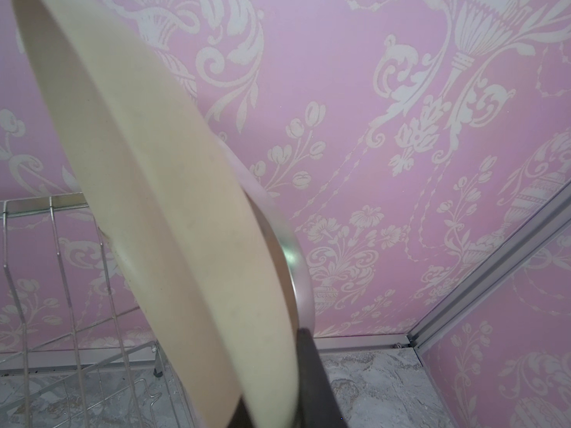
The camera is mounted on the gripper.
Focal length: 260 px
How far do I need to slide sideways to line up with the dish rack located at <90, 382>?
Maybe 27.8 centimetres to the left.
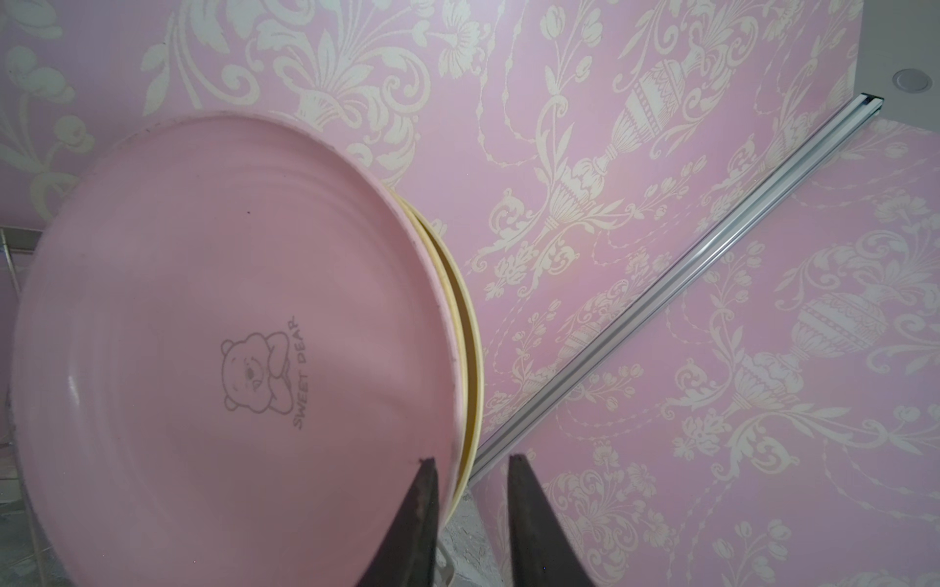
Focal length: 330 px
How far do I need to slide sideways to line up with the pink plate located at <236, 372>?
Maybe 10.4 centimetres to the left.
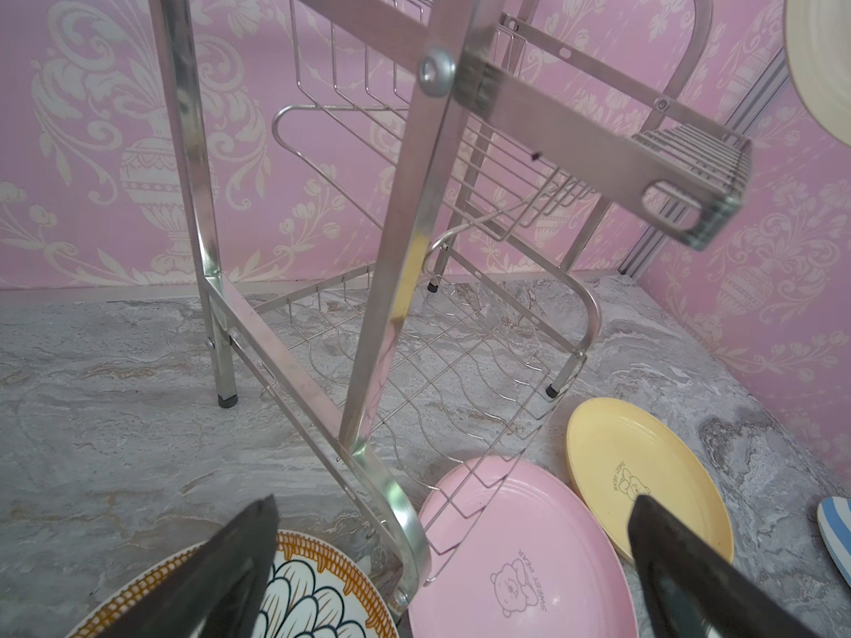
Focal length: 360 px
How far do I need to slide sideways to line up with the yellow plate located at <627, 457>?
Maybe 22.3 centimetres to the right.
